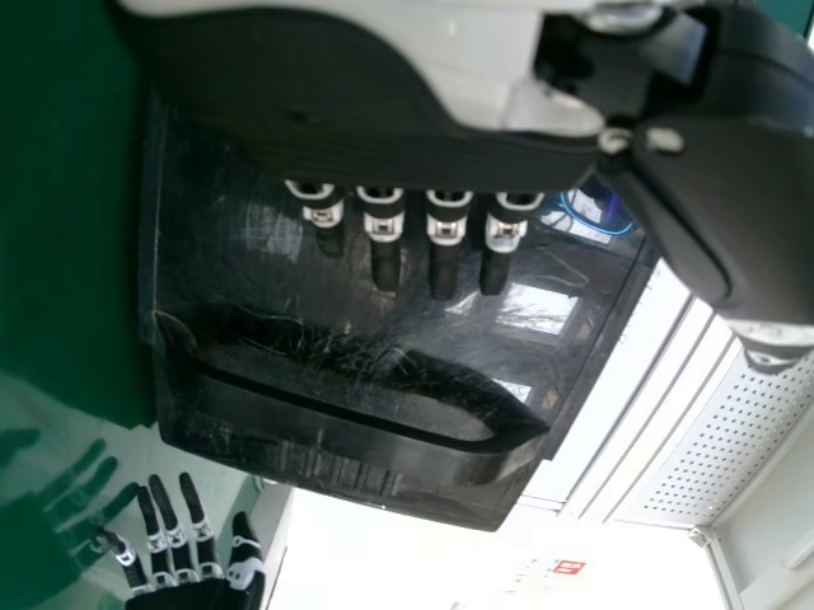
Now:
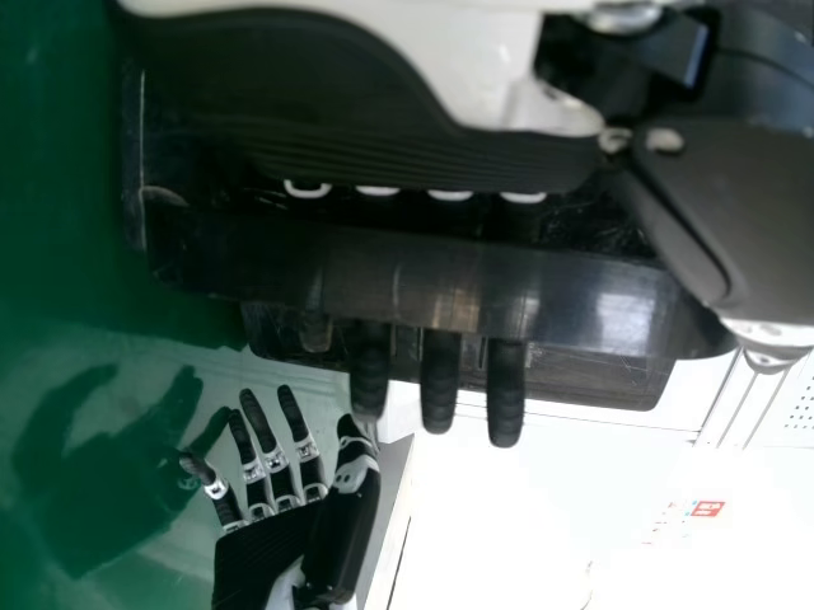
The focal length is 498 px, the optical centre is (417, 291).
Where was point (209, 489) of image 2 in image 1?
[119, 558]
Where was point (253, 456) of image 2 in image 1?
[157, 529]
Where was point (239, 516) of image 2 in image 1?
[145, 581]
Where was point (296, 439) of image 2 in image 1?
[194, 520]
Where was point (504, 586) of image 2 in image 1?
out of view
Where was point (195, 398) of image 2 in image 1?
[109, 472]
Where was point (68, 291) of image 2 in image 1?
[15, 426]
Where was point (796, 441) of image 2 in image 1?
[655, 520]
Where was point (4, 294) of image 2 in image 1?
out of view
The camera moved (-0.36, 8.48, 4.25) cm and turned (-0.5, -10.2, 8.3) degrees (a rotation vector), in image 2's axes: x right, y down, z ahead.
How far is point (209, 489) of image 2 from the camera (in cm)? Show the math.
In image 1: (119, 558)
Lens distortion: too large to triangulate
Depth by eye: about 25.9 cm
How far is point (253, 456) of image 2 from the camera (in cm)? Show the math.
In image 1: (157, 529)
Lens distortion: too large to triangulate
Depth by eye: about 28.4 cm
